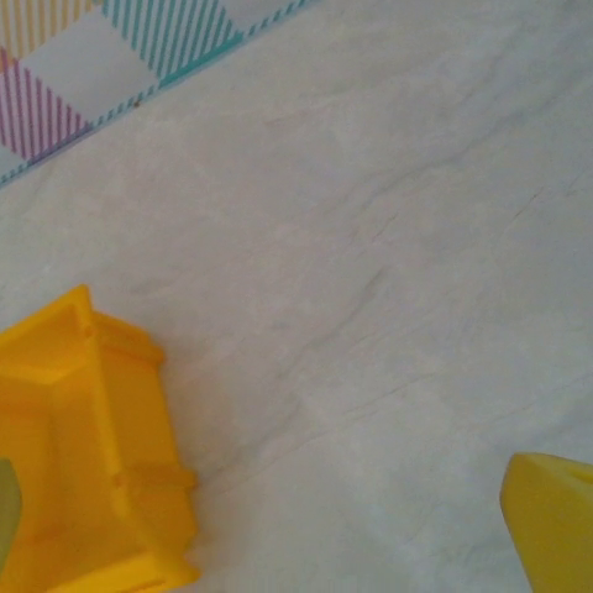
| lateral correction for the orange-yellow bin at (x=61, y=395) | left |
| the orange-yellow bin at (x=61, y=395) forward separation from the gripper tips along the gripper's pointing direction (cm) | 23.8 |
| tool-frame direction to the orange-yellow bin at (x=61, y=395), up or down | down |
